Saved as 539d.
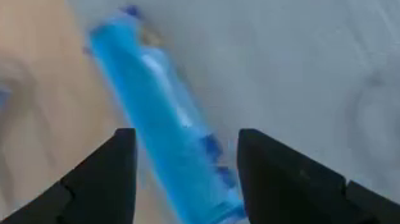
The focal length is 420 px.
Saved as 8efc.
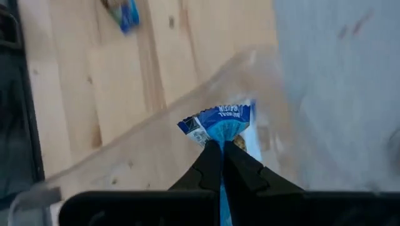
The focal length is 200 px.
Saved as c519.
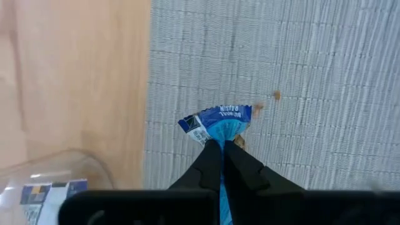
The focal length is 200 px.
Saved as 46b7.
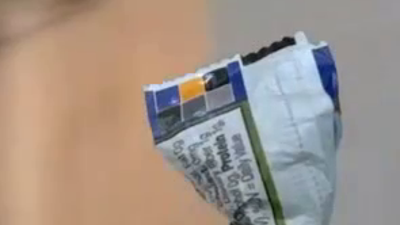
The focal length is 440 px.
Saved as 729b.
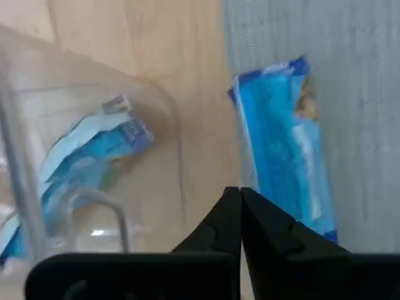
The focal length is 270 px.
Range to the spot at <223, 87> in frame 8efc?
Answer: 10.0 inches
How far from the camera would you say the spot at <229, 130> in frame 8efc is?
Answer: 4.2 inches
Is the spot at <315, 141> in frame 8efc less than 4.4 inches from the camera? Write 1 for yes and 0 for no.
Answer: 0
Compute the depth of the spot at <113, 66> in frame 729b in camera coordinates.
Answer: 6.4 inches
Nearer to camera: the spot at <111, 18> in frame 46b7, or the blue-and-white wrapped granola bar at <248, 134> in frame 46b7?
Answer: the blue-and-white wrapped granola bar at <248, 134> in frame 46b7
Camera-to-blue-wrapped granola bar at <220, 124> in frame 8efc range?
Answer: 4.2 inches
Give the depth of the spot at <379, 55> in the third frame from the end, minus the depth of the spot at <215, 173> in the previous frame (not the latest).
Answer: 2.7 inches
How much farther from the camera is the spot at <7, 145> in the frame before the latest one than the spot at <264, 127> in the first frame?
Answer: 2.9 inches
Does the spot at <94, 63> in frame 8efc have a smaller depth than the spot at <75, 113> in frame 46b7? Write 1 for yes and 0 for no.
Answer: 1
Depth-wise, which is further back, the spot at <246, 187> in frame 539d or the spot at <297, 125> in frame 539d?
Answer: the spot at <297, 125> in frame 539d
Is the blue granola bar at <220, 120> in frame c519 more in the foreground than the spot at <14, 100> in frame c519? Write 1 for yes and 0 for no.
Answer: 1
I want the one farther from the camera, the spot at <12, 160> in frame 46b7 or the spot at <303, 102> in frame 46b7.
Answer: the spot at <12, 160> in frame 46b7
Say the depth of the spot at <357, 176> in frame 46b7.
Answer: 10.6 inches
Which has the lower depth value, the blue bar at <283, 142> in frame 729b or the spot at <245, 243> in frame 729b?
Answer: the spot at <245, 243> in frame 729b
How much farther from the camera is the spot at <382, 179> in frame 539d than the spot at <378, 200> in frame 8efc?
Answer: 8.1 inches
